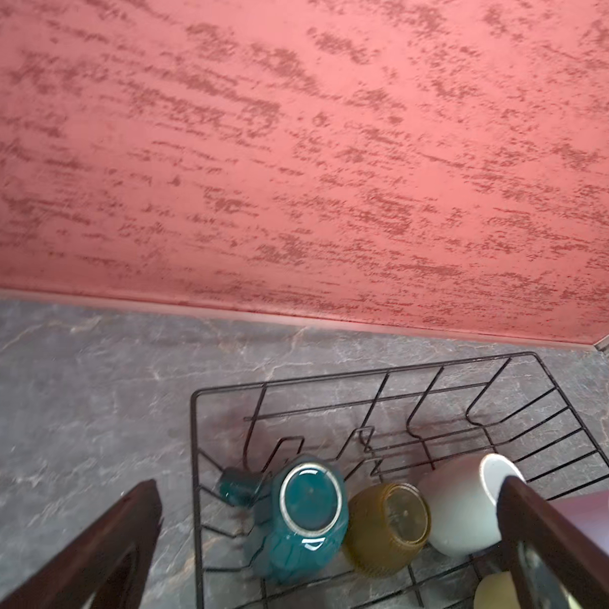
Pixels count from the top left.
Is the dish rack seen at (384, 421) leftward or rightward of the gripper?
Answer:
Right.
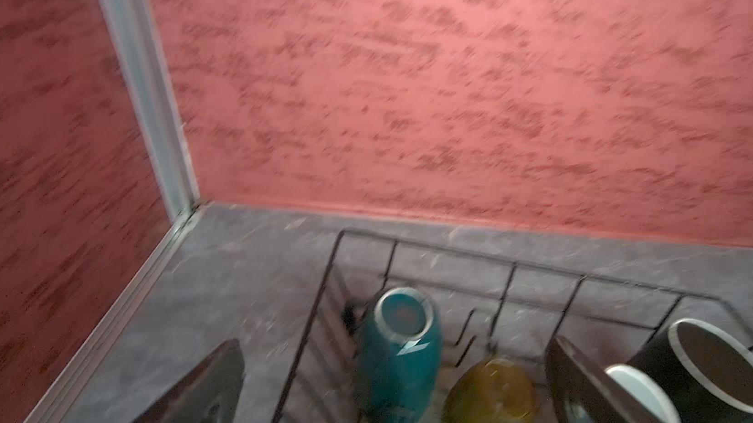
Is the black mug seen at (718, 384) leftward or rightward of the gripper?
Answer:
Right.
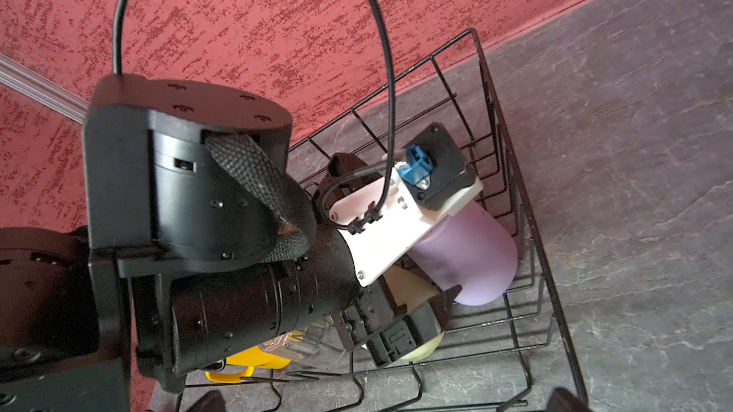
Is the dish rack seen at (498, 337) leftward or rightward of the gripper?
Answer:
Right.
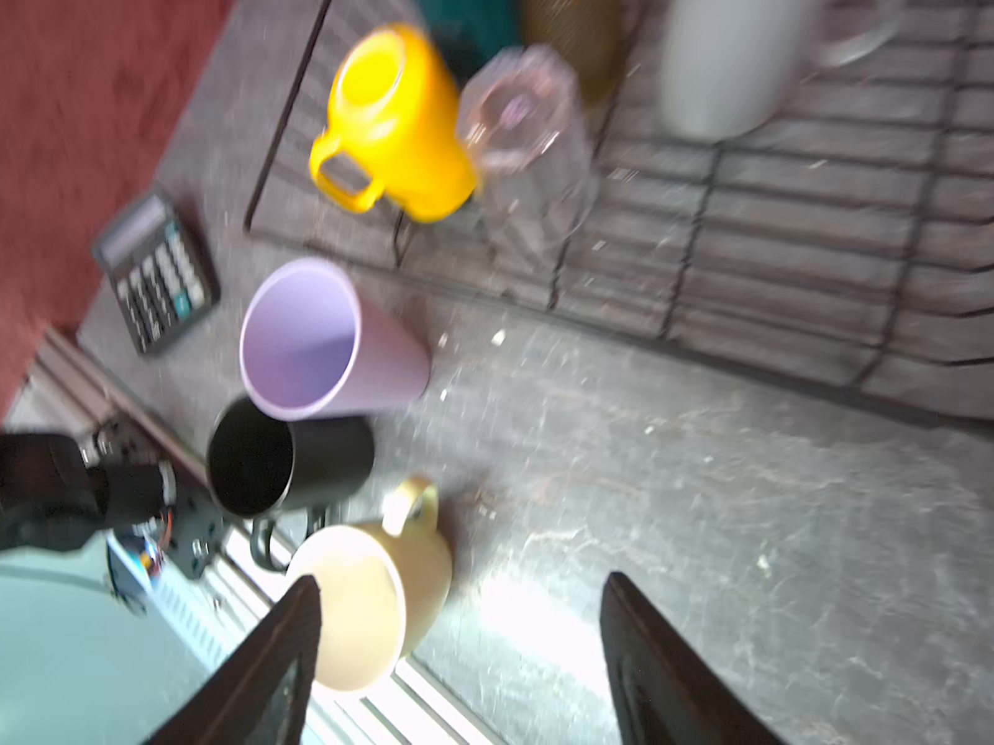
Is the yellow mug seen at (394, 97) leftward or rightward of the gripper?
Answer:
Left.
